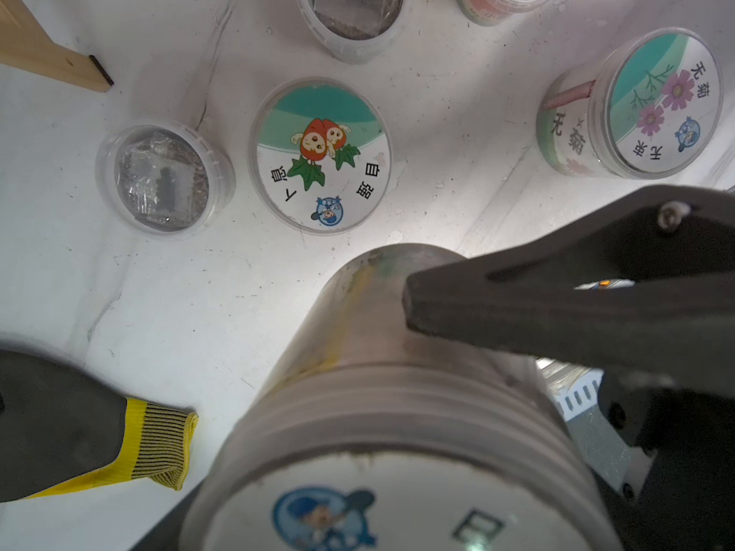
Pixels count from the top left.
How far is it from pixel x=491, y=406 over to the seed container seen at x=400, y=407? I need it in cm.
about 1.6 cm

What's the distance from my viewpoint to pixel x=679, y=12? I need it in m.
about 0.274 m

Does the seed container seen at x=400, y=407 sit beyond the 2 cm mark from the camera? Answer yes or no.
yes

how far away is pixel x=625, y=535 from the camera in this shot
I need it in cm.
about 5.8 cm

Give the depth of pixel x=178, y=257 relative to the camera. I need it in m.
about 0.312 m

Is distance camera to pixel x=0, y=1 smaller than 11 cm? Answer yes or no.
no

